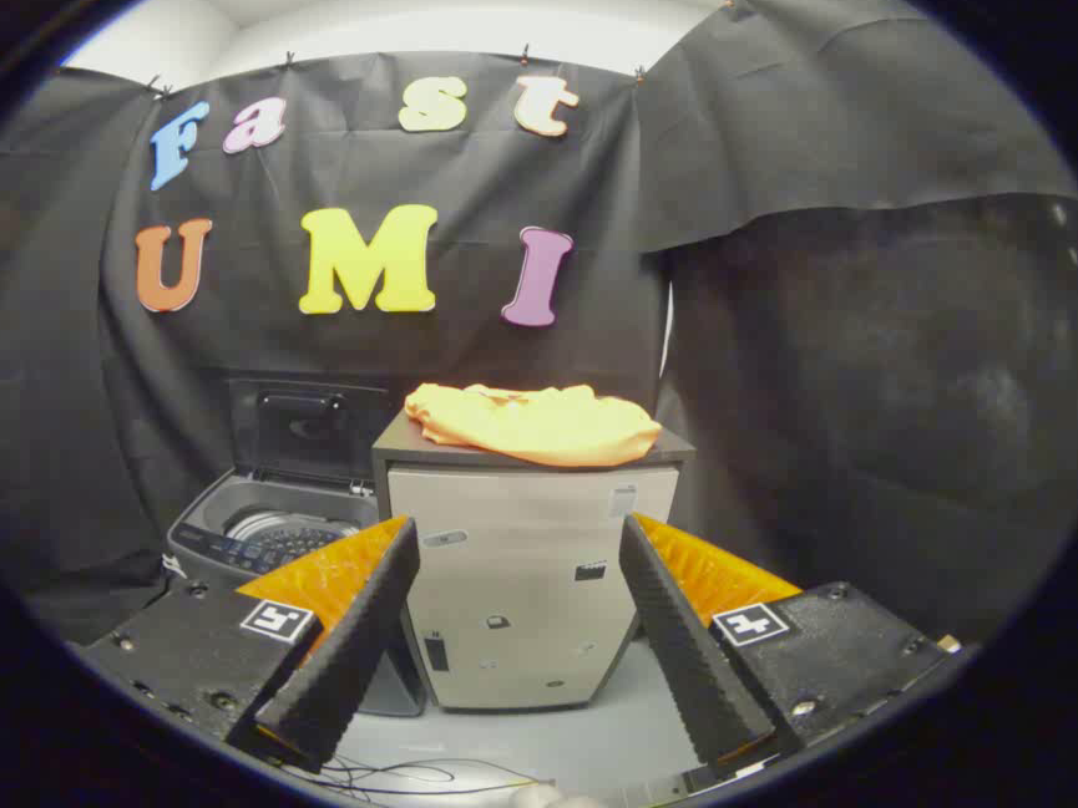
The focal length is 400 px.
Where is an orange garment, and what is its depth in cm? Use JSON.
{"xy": [534, 421], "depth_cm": 49.4}
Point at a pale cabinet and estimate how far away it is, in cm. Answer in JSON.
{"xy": [525, 584], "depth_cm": 46.2}
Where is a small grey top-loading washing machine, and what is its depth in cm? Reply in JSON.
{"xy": [269, 534], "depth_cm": 58.6}
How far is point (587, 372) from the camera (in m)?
1.051
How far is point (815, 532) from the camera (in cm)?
51.5
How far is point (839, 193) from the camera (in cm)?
40.1
